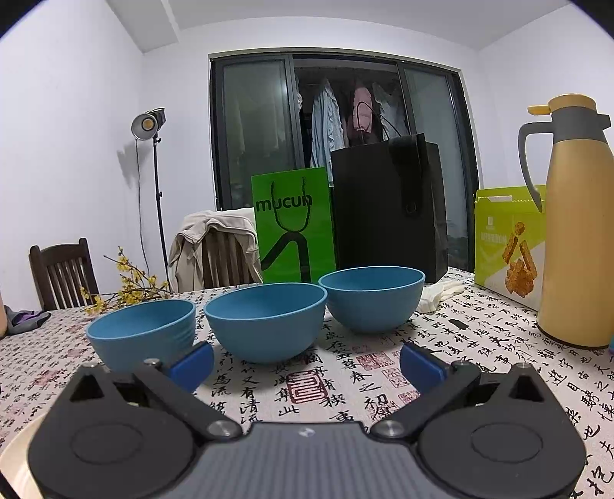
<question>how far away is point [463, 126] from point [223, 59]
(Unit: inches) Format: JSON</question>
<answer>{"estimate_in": 89.8}</answer>
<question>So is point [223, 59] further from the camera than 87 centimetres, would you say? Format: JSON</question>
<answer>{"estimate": true}</answer>
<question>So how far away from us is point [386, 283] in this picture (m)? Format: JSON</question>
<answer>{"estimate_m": 0.454}</answer>
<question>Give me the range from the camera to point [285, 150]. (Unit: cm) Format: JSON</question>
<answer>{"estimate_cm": 208.2}</answer>
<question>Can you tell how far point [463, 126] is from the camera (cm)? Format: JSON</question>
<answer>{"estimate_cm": 220.5}</answer>
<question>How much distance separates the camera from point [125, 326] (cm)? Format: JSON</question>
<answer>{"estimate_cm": 34.7}</answer>
